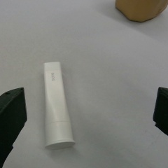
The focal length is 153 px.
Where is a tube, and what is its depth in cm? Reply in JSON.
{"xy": [56, 105], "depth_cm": 14.2}
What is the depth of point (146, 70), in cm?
19.6
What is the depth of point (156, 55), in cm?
21.1
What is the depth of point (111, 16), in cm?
25.0
